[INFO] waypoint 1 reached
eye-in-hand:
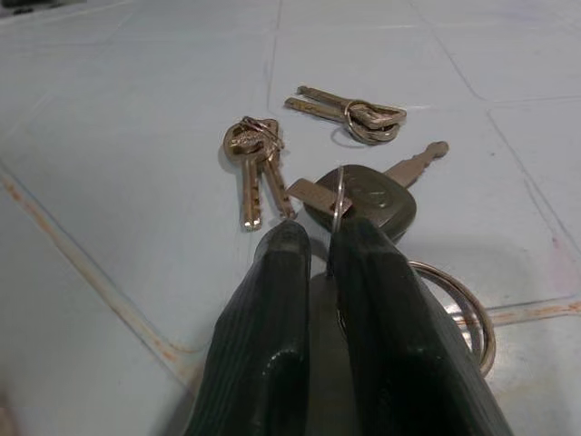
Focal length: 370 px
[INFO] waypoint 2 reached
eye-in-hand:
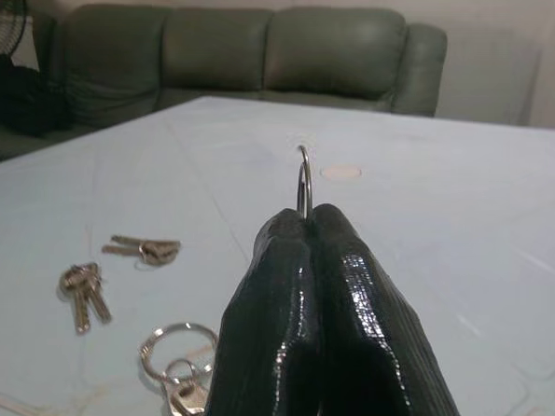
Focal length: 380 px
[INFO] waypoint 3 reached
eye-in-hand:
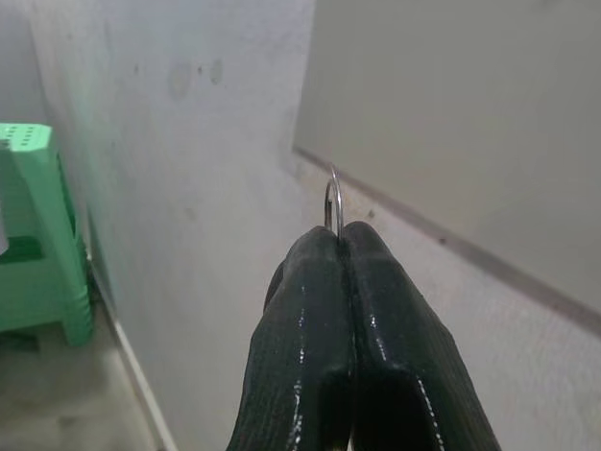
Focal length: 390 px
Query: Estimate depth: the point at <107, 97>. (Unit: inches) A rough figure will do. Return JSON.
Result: {"value_in": 31}
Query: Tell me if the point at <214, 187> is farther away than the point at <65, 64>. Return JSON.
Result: {"value": false}
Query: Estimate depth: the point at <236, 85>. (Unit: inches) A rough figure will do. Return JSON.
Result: {"value_in": 14}
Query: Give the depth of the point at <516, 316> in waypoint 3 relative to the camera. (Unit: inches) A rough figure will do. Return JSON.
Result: {"value_in": 8}
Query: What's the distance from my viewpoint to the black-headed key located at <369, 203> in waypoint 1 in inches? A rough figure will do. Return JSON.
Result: {"value_in": 5}
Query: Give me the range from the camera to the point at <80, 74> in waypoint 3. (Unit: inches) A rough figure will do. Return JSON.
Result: {"value_in": 37}
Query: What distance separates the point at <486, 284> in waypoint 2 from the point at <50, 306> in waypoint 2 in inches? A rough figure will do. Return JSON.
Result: {"value_in": 11}
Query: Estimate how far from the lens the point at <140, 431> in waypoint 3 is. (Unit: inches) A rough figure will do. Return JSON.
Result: {"value_in": 36}
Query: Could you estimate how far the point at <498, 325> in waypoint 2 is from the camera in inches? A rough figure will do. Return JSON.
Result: {"value_in": 9}
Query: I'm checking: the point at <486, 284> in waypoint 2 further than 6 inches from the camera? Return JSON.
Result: {"value": true}
